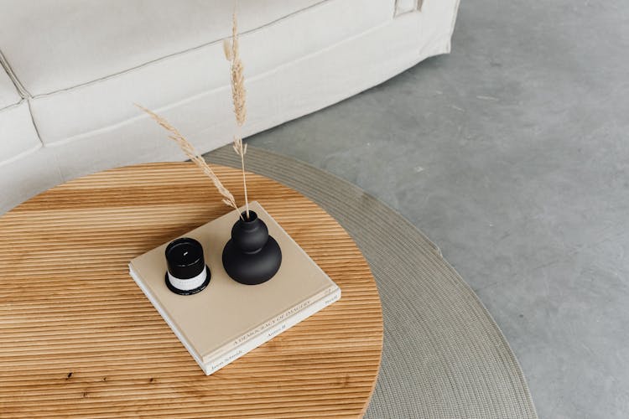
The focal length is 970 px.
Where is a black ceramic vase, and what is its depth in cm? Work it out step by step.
Position in the image: (251, 251)
Endpoints: (249, 211), (253, 284)
Size in the image = sqrt((253 - 249)^2 + (284 - 211)^2) = 73 px
True size: about 12.4 cm
Depth = focal length * true size / size in the image = 970 * 12.4 / 73 = 164.8 cm
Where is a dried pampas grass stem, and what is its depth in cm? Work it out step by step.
Position in the image: (236, 95)
Endpoints: (235, 7), (248, 219)
Size in the image = sqrt((248 - 235)^2 + (219 - 7)^2) = 212 px
True size: about 32.0 cm
Depth = focal length * true size / size in the image = 970 * 32.0 / 212 = 146.4 cm
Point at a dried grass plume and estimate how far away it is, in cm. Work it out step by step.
Position in the image: (194, 157)
Endpoints: (137, 104), (241, 216)
Size in the image = sqrt((241 - 137)^2 + (216 - 104)^2) = 153 px
True size: about 24.6 cm
Depth = focal length * true size / size in the image = 970 * 24.6 / 153 = 156.0 cm
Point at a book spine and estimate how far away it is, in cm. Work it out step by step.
Position in the image: (268, 324)
Endpoints: (203, 361), (335, 286)
Size in the image = sqrt((335 - 203)^2 + (361 - 286)^2) = 152 px
True size: about 25.2 cm
Depth = focal length * true size / size in the image = 970 * 25.2 / 152 = 160.8 cm
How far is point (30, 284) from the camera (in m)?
1.674
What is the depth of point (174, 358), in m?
1.589
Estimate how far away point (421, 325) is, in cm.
209.4
